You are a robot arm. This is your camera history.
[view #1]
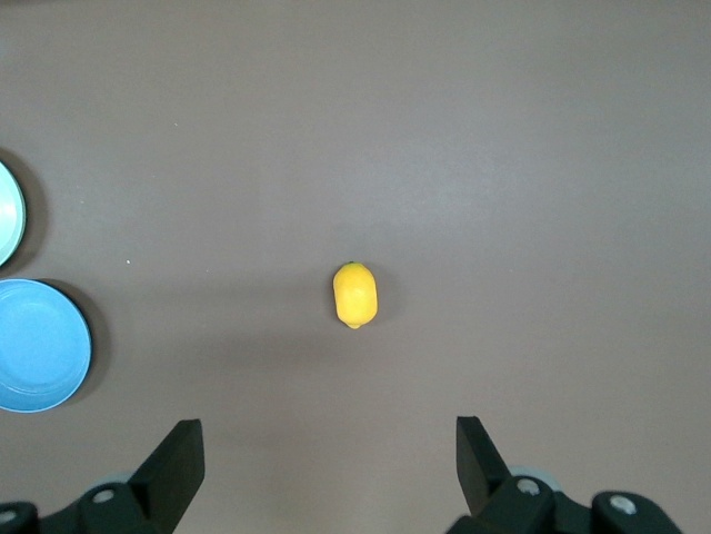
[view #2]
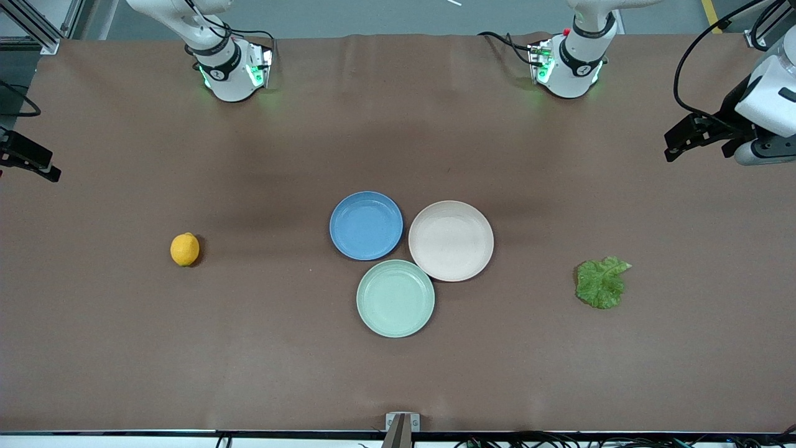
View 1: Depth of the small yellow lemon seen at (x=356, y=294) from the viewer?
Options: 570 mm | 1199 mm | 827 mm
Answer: 570 mm
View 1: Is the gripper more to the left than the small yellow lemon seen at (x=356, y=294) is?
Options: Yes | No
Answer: Yes
